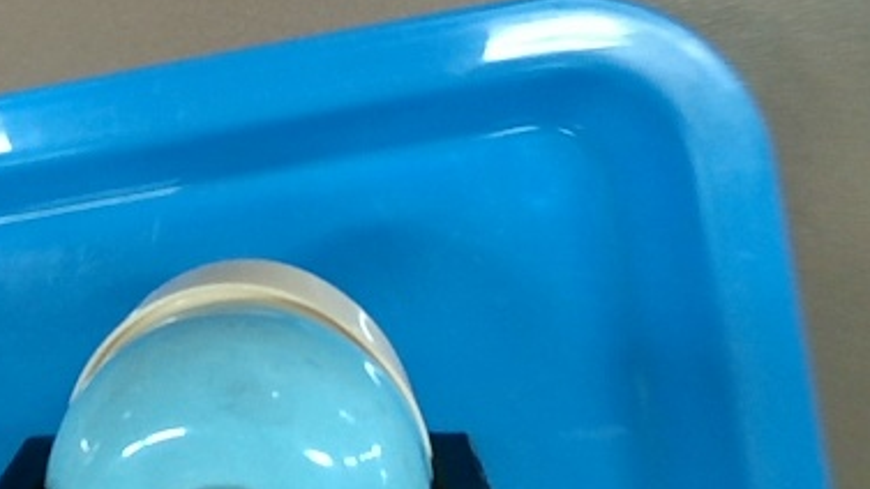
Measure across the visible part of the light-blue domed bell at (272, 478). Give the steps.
Physical size ≈ 5.6 cm
Endpoints: (47, 478), (432, 478)
Size in pixels = 432 − 47 = 385 px
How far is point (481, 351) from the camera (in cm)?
19.2
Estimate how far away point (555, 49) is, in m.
0.160
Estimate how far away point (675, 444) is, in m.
0.181
